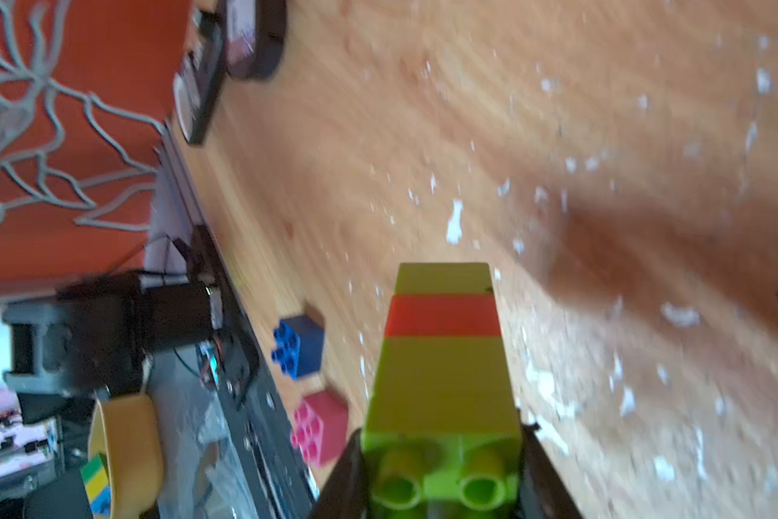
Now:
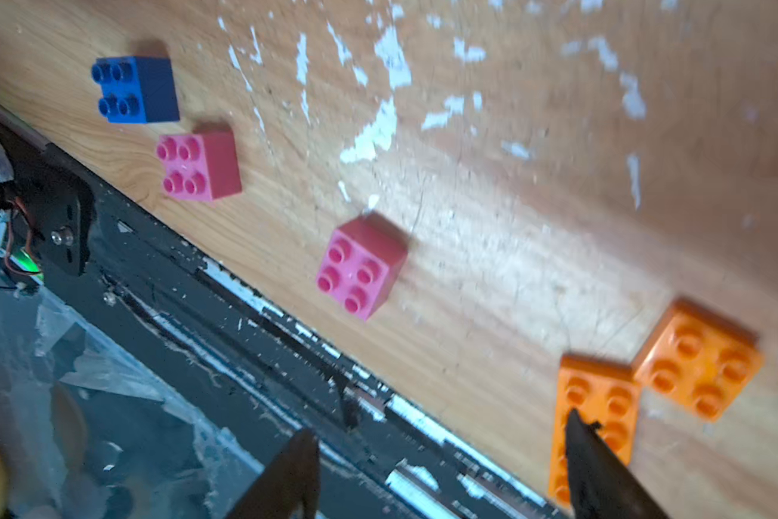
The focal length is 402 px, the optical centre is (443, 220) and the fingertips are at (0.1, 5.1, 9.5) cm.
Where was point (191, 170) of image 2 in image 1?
[309, 440]
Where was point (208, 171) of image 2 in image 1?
[320, 446]
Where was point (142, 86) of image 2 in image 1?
[299, 354]
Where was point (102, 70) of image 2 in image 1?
[280, 330]
